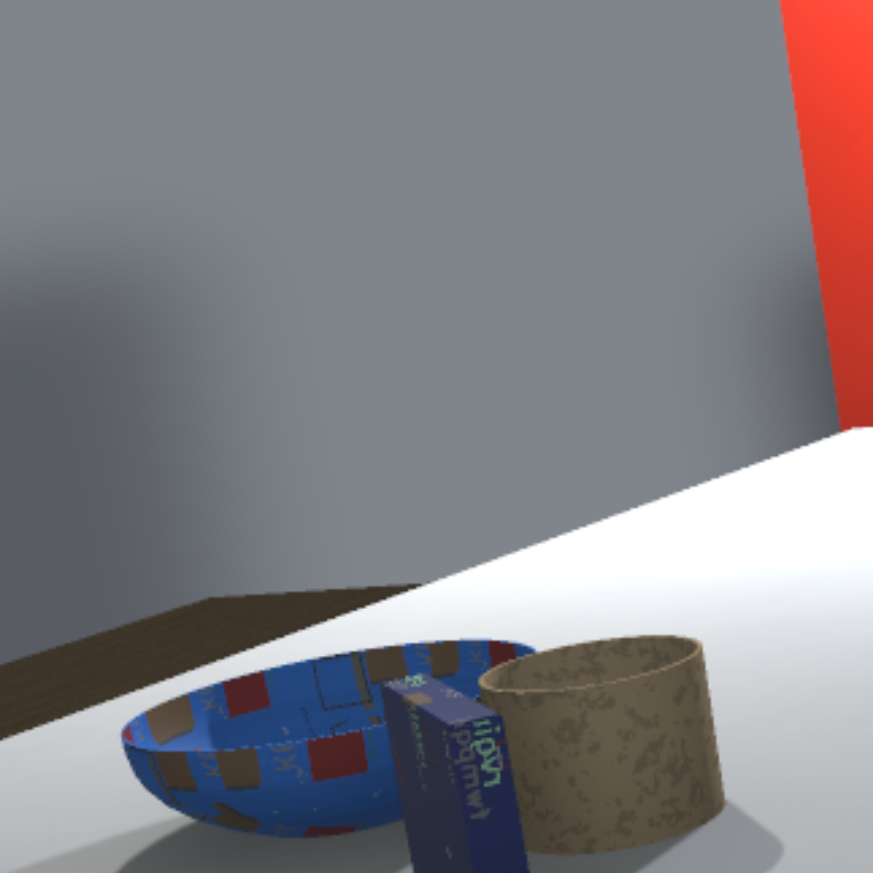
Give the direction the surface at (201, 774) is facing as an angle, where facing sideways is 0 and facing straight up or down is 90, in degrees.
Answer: about 10 degrees
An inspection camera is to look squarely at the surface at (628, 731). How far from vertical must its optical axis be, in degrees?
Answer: about 90 degrees
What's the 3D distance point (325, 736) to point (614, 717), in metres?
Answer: about 0.094 m
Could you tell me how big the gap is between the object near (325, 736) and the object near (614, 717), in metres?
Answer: about 0.004 m
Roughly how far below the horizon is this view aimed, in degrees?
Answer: about 4 degrees
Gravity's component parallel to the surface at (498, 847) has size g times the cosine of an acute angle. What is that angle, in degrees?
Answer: about 0 degrees
